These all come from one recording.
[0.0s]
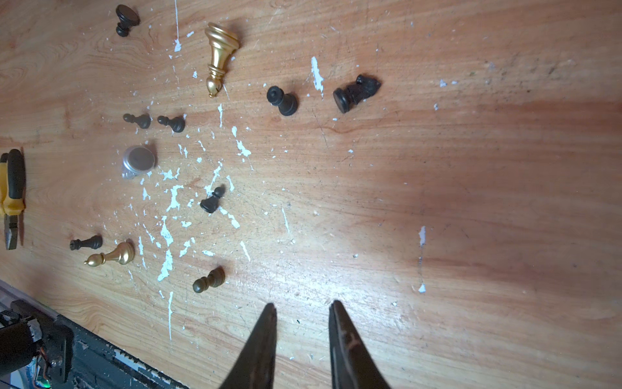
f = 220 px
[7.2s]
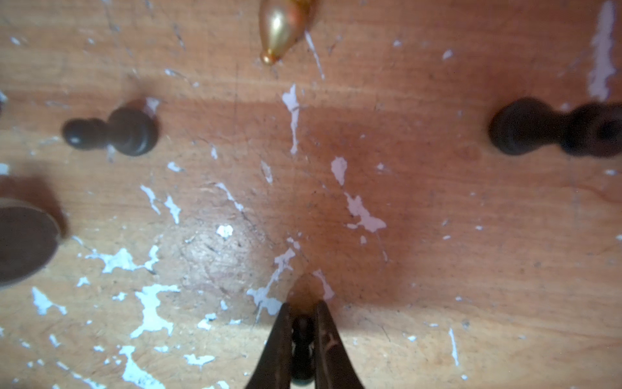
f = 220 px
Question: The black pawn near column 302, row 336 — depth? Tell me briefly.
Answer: I'd estimate 8.8cm.

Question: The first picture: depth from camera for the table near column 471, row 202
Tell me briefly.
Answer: Estimated at 13.9cm.

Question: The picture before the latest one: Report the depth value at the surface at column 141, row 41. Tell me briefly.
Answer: It's roughly 26.9cm from the lens.

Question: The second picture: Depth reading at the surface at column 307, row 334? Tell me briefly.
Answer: I'd estimate 8.9cm.

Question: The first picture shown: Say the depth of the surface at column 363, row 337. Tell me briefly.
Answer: About 16.4cm.

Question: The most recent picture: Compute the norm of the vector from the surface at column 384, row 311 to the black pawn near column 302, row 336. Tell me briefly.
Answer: The distance is about 3.8cm.

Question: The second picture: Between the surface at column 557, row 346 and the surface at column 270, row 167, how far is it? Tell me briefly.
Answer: That's roughly 15.0cm.

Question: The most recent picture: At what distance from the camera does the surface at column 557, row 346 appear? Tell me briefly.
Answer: It's 10.0cm away.

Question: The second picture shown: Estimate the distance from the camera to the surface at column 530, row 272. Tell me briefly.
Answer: I'd say 9.1cm.

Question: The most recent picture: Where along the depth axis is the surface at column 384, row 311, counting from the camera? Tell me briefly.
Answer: It's roughly 9.8cm from the lens.

